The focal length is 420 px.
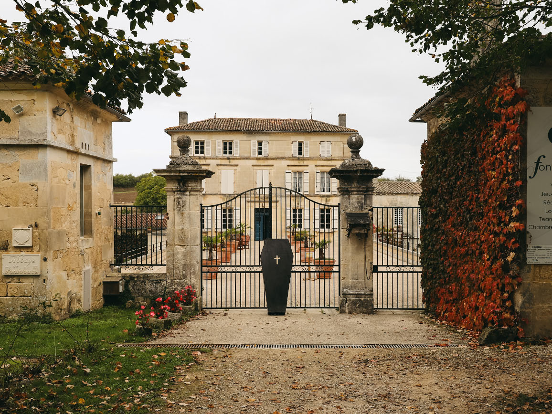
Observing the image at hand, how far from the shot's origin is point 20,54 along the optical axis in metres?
5.16

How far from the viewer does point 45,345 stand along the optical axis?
21.5 feet

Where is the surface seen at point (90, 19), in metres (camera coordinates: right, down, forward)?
(-1.74, -1.76, 4.01)

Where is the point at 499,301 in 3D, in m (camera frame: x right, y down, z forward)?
(3.40, 1.43, 6.40)

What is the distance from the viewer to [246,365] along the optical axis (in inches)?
226

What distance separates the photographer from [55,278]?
835 centimetres

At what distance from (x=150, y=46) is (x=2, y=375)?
4.05 m

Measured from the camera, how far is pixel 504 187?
631 cm

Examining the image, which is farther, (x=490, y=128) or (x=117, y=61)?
(x=490, y=128)

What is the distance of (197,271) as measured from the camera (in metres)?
8.99

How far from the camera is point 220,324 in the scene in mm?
7989

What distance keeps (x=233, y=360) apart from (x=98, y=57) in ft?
13.7

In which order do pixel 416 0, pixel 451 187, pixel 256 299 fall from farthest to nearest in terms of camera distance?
pixel 256 299
pixel 451 187
pixel 416 0

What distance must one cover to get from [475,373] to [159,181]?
2208 inches

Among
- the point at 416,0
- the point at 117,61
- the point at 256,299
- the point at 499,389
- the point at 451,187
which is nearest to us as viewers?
the point at 117,61

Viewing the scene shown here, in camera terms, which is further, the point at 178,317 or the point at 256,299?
the point at 256,299

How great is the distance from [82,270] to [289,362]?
5735 mm

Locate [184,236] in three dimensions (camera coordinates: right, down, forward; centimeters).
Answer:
(-191, 61, 889)

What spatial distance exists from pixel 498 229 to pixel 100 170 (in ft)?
29.0

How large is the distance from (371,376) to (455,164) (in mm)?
4388

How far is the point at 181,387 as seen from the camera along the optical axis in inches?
193

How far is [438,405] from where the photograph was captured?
174 inches
